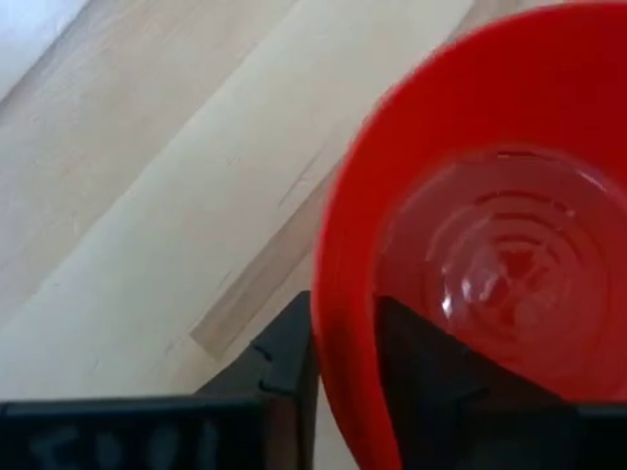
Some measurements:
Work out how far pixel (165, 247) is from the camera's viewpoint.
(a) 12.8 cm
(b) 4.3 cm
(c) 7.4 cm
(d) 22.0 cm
(a)
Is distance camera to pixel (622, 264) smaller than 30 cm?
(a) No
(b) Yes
(b)
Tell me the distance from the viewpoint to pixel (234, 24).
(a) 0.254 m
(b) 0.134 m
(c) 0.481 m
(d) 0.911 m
(b)
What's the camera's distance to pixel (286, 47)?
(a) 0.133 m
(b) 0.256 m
(a)
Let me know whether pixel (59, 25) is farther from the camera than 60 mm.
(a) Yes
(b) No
(a)
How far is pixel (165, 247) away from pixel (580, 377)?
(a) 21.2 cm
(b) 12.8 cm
(b)
